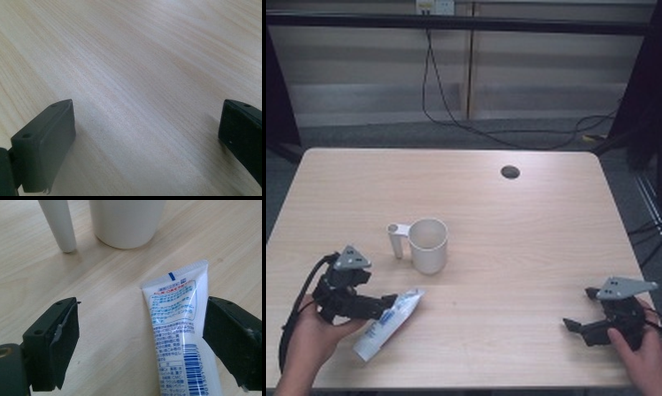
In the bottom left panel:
Taking the point at (x=61, y=345) as the reference, how far behind it is the white cup at pixel (x=127, y=215) in depth? -> 78 millimetres.
Estimate how far from the lens the toothpaste tube at pixel (x=176, y=337) is. -> 129 millimetres.
distance the white cup at pixel (x=127, y=215) and the point at (x=28, y=302) -> 115 millimetres.
What's the camera's distance to the point at (x=257, y=232)? -> 233 millimetres.
